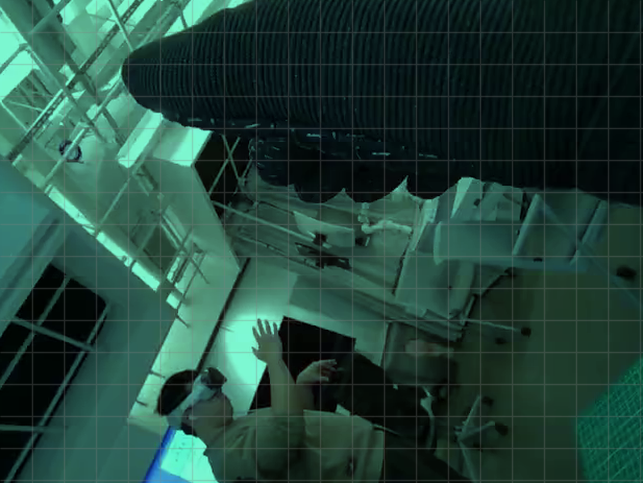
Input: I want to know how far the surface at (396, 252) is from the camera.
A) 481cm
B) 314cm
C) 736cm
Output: A) 481cm
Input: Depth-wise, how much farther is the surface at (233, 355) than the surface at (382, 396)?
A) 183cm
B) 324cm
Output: A) 183cm
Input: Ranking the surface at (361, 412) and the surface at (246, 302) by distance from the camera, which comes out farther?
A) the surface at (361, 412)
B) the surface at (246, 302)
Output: B) the surface at (246, 302)
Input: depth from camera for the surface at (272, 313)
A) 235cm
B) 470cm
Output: B) 470cm
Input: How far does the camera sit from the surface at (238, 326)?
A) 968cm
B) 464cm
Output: B) 464cm
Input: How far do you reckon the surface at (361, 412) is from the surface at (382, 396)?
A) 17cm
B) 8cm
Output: A) 17cm
